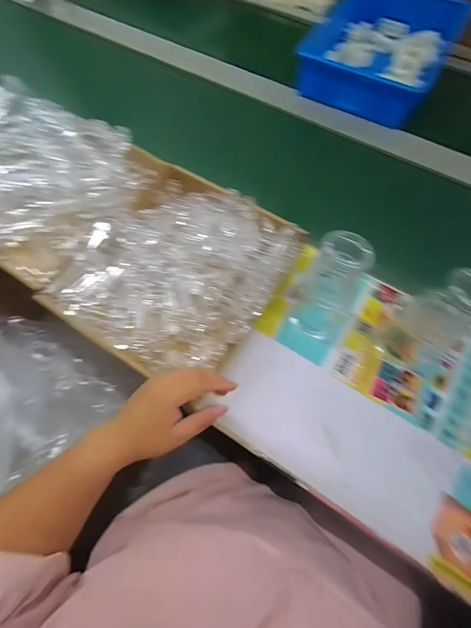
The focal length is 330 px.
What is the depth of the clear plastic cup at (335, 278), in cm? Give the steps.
Edges: (355, 233), (305, 333)
Actual size ≈ 14.5 cm
Size in the image = √((355 − 305)² + (333 − 233)²) = 112 px
Depth = focal length × actual size ÷ size in the image = 330 × 14.5 ÷ 112 = 42.7 cm
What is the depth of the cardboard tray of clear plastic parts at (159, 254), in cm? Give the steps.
Edges: (243, 195), (133, 366)
Actual size ≈ 31.0 cm
Size in the image = √((243 − 133)² + (366 − 195)²) = 203 px
Depth = focal length × actual size ÷ size in the image = 330 × 31.0 ÷ 203 = 50.4 cm
